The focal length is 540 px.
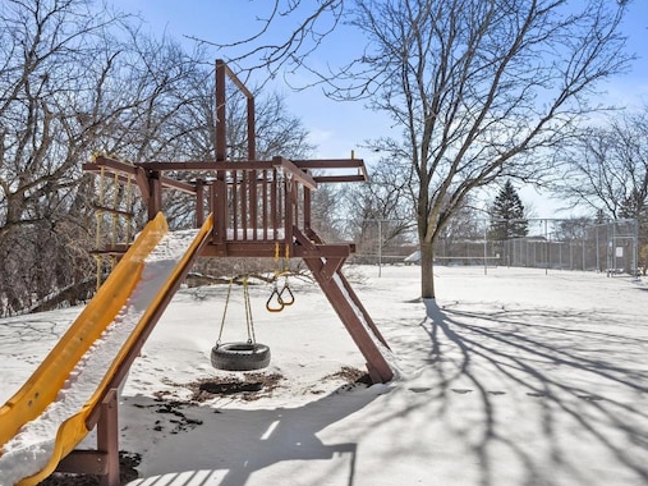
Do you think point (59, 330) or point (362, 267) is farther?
point (362, 267)

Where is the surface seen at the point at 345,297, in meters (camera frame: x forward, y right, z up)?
(4.90, 0.20, -0.50)

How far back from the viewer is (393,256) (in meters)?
21.6

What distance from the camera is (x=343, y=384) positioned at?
5.00m

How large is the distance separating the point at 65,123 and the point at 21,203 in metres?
1.63

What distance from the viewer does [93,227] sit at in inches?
393

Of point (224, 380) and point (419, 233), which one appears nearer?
point (224, 380)

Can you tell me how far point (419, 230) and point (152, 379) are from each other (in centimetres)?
790

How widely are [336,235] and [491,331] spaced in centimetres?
1328

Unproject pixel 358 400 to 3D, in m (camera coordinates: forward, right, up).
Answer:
(4.36, 0.28, -1.29)

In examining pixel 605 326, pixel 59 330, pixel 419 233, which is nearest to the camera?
pixel 59 330

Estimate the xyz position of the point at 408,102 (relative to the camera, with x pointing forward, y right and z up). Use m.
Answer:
(11.68, 1.82, 3.02)

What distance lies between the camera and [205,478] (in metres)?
2.83

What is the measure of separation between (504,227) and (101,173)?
25.0 metres

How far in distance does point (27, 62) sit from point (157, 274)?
7.66 metres

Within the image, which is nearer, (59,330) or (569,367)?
(569,367)

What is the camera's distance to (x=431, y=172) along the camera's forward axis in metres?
11.6

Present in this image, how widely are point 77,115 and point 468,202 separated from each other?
10359 millimetres

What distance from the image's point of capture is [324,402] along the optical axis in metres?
4.41

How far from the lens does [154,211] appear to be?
14.0ft

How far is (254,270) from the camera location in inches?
540

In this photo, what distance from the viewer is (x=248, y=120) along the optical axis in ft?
19.3

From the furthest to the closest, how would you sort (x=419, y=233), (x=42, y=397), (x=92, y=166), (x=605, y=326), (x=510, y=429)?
(x=419, y=233), (x=605, y=326), (x=92, y=166), (x=510, y=429), (x=42, y=397)
